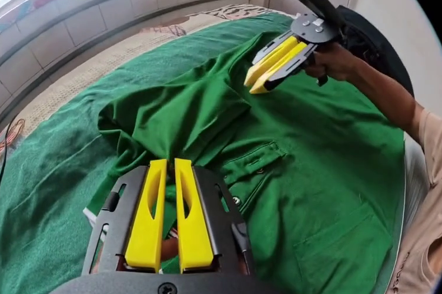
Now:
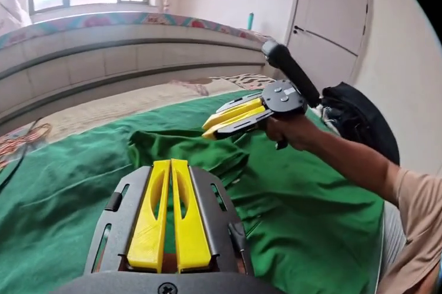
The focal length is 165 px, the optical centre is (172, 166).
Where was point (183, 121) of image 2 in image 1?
[152, 69]
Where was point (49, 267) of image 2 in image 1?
[44, 265]
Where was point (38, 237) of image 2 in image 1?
[32, 235]
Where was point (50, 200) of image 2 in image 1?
[31, 197]
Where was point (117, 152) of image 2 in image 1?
[81, 128]
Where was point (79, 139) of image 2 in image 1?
[46, 126]
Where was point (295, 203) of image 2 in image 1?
[305, 148]
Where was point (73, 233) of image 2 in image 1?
[58, 224]
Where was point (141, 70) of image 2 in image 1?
[112, 28]
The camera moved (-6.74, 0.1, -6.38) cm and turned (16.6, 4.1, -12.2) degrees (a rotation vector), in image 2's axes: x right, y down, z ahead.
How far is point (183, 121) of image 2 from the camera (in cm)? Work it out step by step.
In image 1: (152, 69)
Lens distortion: too large to triangulate
Estimated depth: about 48.8 cm
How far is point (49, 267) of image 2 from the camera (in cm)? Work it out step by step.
In image 1: (44, 265)
Lens distortion: too large to triangulate
Estimated depth: about 20.2 cm
